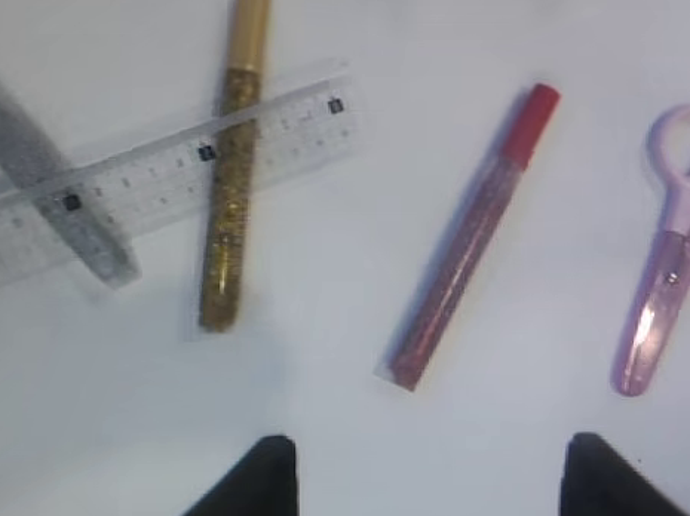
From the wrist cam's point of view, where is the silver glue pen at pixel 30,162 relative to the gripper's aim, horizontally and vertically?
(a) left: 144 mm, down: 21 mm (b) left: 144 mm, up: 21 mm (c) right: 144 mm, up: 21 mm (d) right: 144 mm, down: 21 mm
(b)
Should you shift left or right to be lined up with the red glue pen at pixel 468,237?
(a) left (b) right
(b)
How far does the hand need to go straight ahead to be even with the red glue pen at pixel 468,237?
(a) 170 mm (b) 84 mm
(a)
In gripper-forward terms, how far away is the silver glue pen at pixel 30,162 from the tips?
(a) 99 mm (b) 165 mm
(b)
